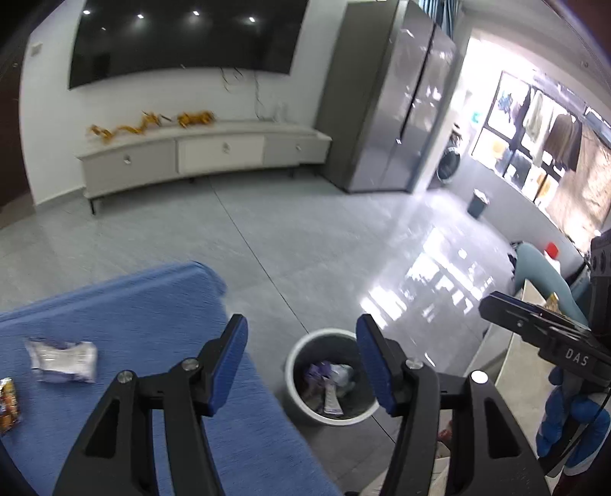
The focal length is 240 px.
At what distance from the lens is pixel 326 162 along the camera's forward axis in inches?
74.48

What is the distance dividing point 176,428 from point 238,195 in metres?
1.545

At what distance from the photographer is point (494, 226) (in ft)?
8.780

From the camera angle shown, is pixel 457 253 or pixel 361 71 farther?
pixel 457 253

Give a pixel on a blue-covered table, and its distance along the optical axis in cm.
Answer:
(133, 305), 27.5 cm

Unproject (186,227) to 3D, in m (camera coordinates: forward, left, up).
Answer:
(1.127, 0.614, 0.160)

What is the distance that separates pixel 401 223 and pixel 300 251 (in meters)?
0.988

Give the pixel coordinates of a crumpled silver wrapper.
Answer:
(61,361)

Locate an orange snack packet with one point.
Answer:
(7, 404)

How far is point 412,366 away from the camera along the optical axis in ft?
0.244

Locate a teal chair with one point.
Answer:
(542,271)

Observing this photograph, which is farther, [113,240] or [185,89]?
[185,89]

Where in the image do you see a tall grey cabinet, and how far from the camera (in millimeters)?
[397,114], 1464 millimeters

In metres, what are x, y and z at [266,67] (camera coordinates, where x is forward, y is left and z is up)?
(1.229, 0.252, 1.333)

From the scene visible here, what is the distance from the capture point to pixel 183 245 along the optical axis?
3.377ft

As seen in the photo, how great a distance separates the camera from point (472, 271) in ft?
4.897

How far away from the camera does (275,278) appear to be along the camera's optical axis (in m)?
1.015

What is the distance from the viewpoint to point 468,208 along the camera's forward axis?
2.645 meters

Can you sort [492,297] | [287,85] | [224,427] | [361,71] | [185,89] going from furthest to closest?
[287,85] > [361,71] > [185,89] > [224,427] > [492,297]

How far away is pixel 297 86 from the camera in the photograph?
1518 mm

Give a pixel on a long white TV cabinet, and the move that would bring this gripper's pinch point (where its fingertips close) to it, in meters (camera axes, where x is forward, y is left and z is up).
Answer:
[199, 152], offset (1.119, 0.639, 0.687)

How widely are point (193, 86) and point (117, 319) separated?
1547 millimetres

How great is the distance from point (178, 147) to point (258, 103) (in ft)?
2.388
